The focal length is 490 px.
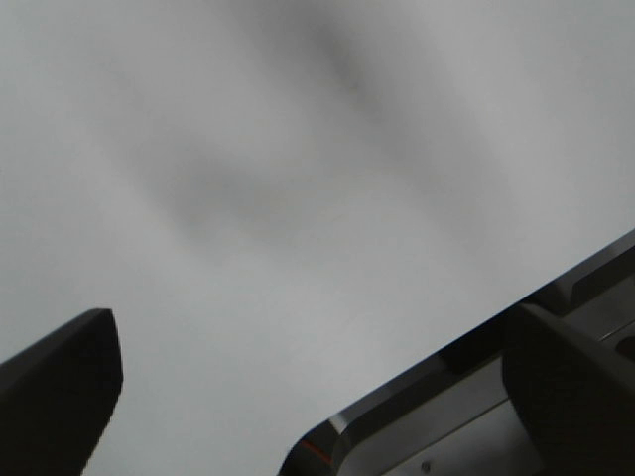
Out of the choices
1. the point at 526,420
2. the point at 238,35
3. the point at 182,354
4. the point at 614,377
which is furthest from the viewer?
the point at 182,354

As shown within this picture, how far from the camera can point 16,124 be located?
0.217 metres

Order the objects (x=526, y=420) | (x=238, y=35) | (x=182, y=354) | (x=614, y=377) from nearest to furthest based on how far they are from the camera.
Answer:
(x=614, y=377) → (x=526, y=420) → (x=238, y=35) → (x=182, y=354)

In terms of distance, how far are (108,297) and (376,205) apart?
137mm

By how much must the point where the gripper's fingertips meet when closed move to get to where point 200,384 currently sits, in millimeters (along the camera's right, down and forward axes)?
(-57, 51, 123)

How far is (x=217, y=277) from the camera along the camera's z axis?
234 millimetres

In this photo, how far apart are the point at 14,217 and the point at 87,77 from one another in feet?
0.238

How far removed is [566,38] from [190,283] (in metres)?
0.210

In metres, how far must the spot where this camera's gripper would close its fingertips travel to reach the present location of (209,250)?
0.122

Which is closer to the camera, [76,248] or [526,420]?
[526,420]

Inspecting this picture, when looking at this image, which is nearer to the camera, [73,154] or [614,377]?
[614,377]

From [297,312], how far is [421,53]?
13.6cm

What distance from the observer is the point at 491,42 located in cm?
22.7

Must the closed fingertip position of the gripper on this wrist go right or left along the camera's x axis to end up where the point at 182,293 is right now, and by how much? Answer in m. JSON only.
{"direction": "left", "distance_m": 0.064}

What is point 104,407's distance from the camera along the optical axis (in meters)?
0.111

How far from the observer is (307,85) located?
21.9cm

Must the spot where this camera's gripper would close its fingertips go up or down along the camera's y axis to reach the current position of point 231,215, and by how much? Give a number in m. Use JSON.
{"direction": "up", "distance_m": 0.032}

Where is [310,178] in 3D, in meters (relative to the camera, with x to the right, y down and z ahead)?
(-0.003, -0.018, 0.226)

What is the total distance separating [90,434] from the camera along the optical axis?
106 millimetres

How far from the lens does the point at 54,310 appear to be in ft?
0.783

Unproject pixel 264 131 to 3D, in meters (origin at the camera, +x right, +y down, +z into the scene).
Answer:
(-0.023, -0.039, 0.222)

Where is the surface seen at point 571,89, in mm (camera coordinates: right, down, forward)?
(121, -60, 234)

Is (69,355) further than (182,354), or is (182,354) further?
(182,354)

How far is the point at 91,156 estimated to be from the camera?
0.729ft

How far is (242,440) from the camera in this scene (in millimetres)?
251

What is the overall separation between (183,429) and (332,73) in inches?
7.43

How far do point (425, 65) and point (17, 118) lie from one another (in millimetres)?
183
